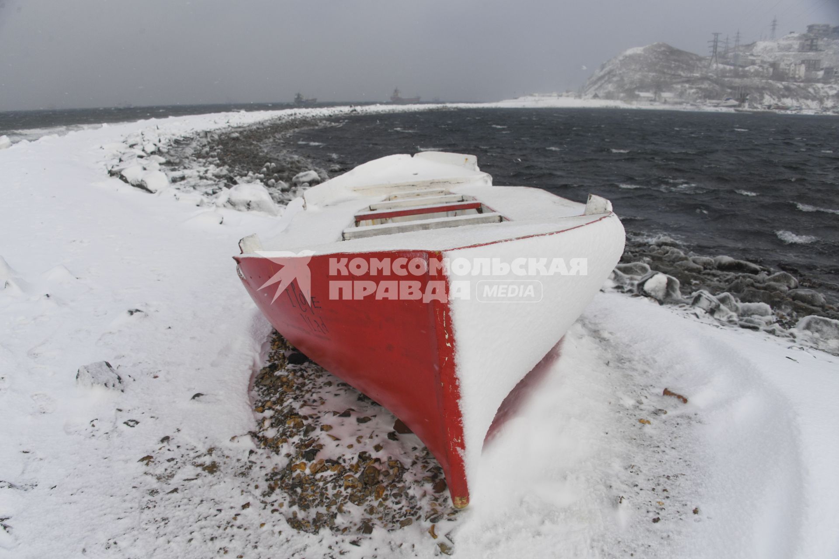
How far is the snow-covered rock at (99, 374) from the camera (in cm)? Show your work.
Edge pixels: (76, 374), (122, 380)
Actual size ≈ 30.3 cm
Size in the image = √((122 − 76)² + (380 − 374)²) = 46 px
Focal length ≈ 420 px
Distance from the camera = focal length × actual size / size in the image = 420 × 30.3 / 46 = 276.7 cm
